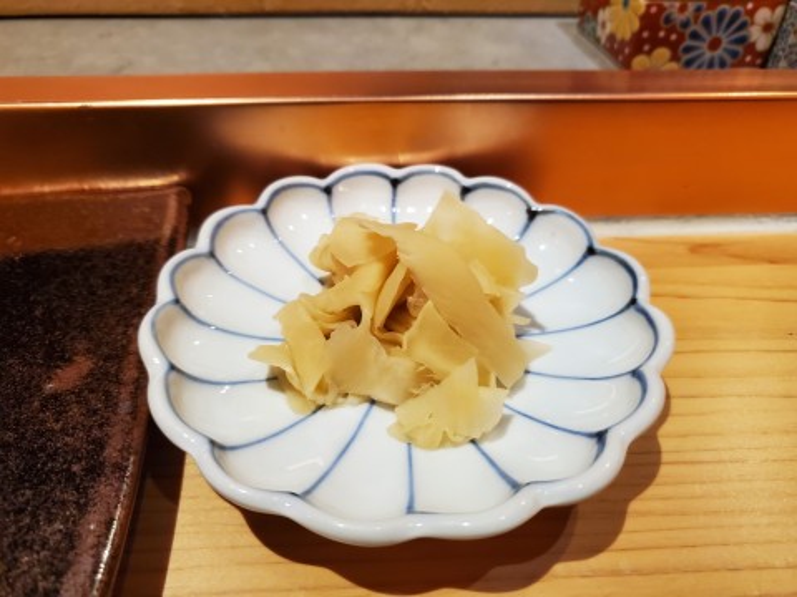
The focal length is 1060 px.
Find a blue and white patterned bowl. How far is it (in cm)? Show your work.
Location: (354, 443)
Opposite edges: (145, 354), (663, 388)
Apparent size = sqrt((663 - 145)**2 + (388 - 354)**2) = 519 px
True size ~ 11.1 cm
Depth = focal length * true size / apparent size = 1060 * 11.1 / 519 = 22.7 cm
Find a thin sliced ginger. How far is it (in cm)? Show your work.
Location: (410, 324)
Opposite edges: (254, 357), (533, 277)
Apparent size = sqrt((533 - 254)**2 + (357 - 277)**2) = 290 px
True size ~ 6.2 cm
Depth = focal length * true size / apparent size = 1060 * 6.2 / 290 = 22.7 cm
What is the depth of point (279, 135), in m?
0.271
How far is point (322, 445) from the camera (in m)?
0.218
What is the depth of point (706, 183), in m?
0.288
